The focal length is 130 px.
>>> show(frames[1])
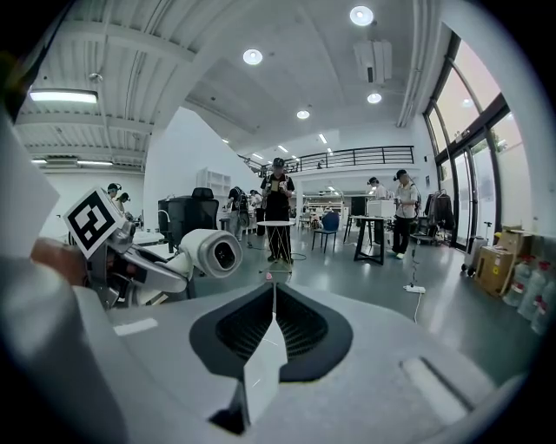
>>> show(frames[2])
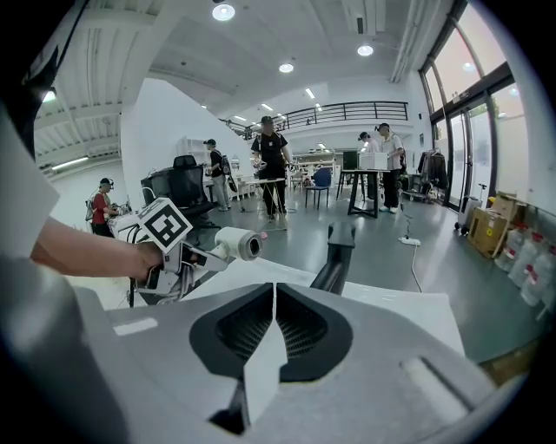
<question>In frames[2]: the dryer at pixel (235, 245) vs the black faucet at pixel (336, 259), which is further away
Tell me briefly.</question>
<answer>Probably the dryer.</answer>
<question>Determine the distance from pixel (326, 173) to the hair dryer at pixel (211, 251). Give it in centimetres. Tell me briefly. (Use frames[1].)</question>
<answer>Looks like 588 centimetres.</answer>
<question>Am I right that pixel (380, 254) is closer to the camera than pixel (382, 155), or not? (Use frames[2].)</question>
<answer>Yes.</answer>
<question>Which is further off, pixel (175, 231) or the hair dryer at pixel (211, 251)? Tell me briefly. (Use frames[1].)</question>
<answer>The farther one is pixel (175, 231).</answer>
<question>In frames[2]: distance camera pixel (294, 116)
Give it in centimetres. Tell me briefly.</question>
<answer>I'd estimate 486 centimetres.</answer>
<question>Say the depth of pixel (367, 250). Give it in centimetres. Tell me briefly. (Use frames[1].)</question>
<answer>241 centimetres or so.</answer>
